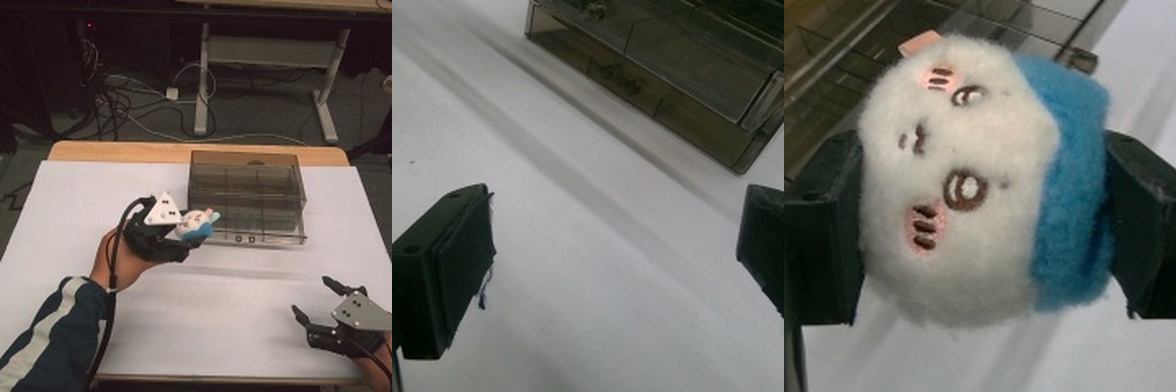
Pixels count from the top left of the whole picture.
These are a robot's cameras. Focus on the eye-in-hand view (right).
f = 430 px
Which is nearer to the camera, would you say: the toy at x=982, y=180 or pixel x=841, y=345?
the toy at x=982, y=180
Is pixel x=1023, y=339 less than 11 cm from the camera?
no
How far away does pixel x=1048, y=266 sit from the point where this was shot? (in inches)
3.1 in
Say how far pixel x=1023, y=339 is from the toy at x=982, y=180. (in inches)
6.0 in
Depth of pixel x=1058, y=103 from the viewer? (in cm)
8.2 cm
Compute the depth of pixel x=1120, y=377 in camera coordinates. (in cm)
19.7 cm
